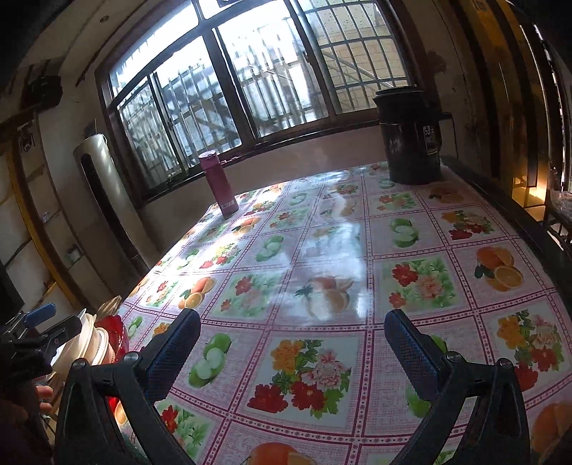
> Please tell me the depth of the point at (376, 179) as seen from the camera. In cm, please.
56.4 cm
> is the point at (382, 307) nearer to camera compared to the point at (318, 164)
Yes
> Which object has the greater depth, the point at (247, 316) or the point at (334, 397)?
The point at (247, 316)
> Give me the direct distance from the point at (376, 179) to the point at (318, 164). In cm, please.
82.7 cm
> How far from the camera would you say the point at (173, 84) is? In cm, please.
124.6 cm
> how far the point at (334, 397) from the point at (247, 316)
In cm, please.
16.7 cm
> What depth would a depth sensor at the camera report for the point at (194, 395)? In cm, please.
19.4 cm
